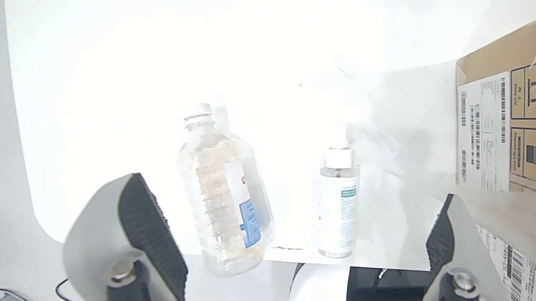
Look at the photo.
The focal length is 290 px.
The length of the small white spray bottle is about six inches.
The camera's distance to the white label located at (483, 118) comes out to nine inches.
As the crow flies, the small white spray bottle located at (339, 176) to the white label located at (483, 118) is five inches.
